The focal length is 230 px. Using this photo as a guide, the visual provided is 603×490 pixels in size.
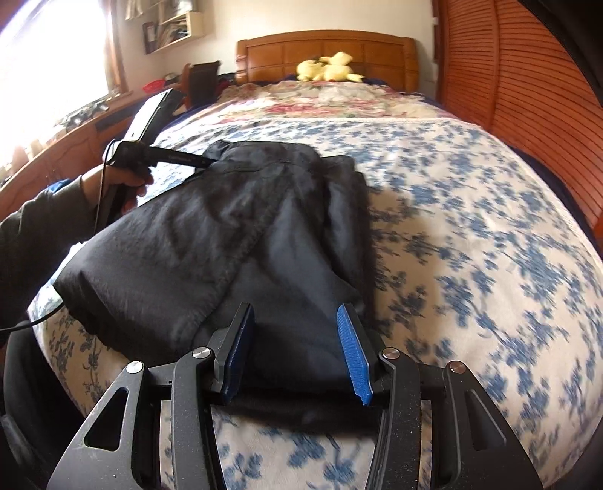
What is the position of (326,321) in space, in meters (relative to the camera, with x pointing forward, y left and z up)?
(0.124, -0.018, -0.040)

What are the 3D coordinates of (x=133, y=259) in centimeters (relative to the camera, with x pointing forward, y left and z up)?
(13.4, 11.2, -0.6)

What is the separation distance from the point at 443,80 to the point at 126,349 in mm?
1795

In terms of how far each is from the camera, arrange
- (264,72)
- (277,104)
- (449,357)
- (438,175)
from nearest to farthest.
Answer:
(449,357)
(438,175)
(277,104)
(264,72)

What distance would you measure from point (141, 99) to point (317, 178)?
70.42 inches

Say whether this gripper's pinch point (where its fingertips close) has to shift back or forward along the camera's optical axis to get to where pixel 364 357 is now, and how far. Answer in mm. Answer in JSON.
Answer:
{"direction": "back", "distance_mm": 57}

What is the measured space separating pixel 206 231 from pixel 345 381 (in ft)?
0.437

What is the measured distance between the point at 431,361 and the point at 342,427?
0.080 m

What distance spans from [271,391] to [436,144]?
59.9cm

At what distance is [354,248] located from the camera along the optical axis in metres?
0.162

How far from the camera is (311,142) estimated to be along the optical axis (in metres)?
0.510

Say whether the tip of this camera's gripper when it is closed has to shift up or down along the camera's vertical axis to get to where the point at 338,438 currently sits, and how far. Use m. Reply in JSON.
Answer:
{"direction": "down", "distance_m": 0.074}

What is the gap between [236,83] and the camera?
156.4 cm

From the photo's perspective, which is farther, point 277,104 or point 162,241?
point 277,104

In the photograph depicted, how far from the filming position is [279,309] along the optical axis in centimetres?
13.0

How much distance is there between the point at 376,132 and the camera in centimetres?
53.0

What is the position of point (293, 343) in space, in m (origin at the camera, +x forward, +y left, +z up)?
(0.116, 0.000, -0.050)

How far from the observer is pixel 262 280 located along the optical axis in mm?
141

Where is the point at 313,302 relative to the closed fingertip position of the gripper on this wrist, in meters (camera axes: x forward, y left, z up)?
(0.003, -0.010, 0.006)

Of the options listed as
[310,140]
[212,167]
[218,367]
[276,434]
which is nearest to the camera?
[218,367]

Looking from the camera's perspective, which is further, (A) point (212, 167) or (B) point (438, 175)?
(B) point (438, 175)

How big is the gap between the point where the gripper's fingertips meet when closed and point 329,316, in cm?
1.9

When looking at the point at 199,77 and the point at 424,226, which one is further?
the point at 199,77

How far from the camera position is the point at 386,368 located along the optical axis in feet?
0.226

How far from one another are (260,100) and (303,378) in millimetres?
1386

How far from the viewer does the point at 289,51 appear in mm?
1335

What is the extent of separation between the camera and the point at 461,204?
0.282m
